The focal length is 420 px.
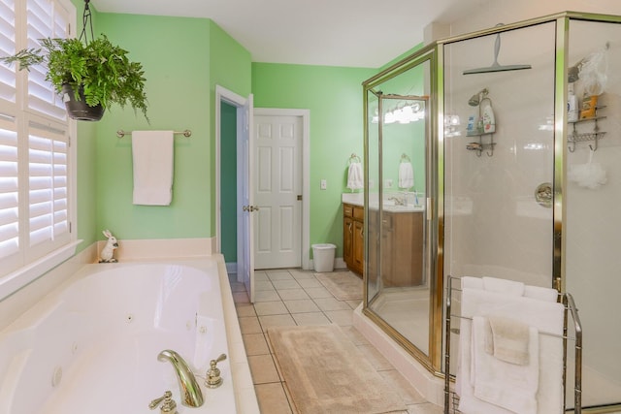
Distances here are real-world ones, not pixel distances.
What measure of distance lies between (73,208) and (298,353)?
1813 mm

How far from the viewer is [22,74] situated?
2016 millimetres

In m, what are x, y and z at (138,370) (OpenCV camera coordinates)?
(-0.96, 0.91, 2.33)

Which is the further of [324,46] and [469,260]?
[324,46]

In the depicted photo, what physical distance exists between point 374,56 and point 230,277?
3.13 meters

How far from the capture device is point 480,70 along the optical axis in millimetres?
2689

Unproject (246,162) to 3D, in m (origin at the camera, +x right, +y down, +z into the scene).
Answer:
(-0.62, -0.44, 4.11)

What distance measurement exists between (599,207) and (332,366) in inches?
71.1

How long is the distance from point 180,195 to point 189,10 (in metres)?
1.50

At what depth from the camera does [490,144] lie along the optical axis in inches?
110

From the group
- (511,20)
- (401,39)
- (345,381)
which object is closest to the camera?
(345,381)

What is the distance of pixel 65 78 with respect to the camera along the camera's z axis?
6.38ft

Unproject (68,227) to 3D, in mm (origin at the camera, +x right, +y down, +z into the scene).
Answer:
(-1581, 133, 2732)

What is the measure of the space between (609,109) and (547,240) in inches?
30.3

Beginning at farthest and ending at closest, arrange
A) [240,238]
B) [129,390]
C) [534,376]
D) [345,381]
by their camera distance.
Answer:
[240,238] > [345,381] > [129,390] > [534,376]

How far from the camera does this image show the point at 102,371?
2.29 metres

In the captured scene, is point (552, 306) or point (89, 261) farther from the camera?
point (89, 261)

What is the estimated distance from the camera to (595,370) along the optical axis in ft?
7.35

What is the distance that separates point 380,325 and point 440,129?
1.50 meters

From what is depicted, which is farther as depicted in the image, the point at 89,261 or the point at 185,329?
the point at 89,261

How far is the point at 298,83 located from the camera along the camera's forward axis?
5227 mm

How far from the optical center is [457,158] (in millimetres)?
2662

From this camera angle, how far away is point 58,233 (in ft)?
8.34
